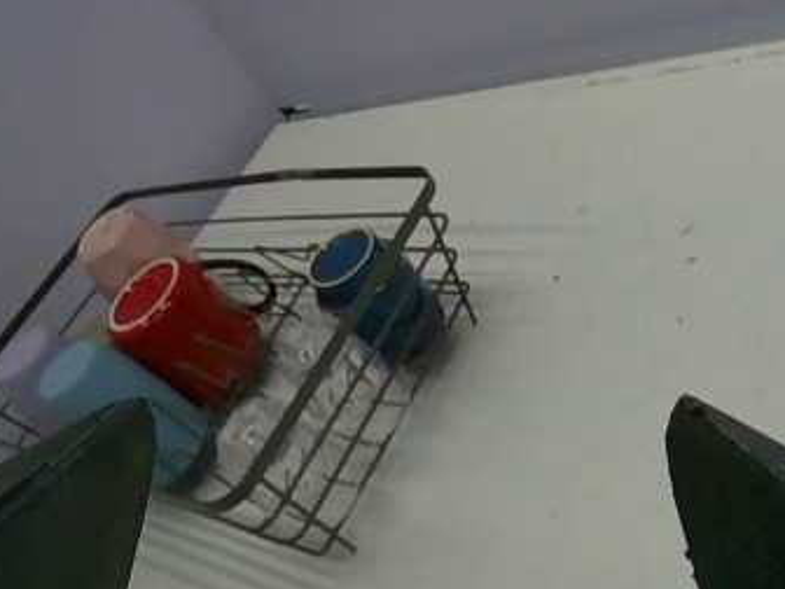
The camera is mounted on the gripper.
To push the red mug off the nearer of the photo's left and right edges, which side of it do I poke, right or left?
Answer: right
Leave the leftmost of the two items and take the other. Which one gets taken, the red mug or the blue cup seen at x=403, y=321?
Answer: the blue cup
